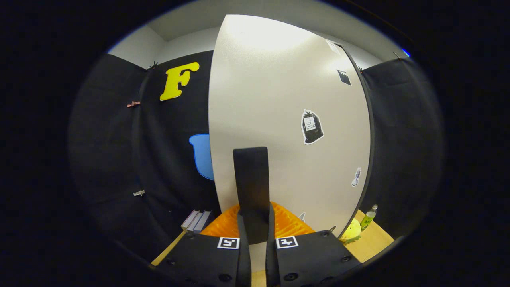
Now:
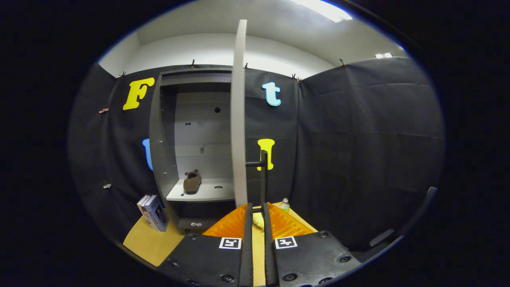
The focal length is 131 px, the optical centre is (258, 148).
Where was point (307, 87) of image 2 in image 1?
[373, 78]
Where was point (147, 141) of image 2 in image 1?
[198, 137]
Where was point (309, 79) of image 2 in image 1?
[371, 70]
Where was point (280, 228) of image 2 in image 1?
on the gripper
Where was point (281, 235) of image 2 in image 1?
on the gripper
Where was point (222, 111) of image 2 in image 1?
hidden
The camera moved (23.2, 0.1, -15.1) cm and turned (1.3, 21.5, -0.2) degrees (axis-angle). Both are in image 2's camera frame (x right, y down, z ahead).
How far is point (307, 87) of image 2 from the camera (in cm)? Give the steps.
Match in image 1: (373, 78)
Lens distortion: too large to triangulate
Estimated depth ≈ 111.4 cm
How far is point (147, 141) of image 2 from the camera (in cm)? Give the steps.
Match in image 1: (198, 137)
Lens distortion: too large to triangulate
Estimated depth ≈ 65.6 cm
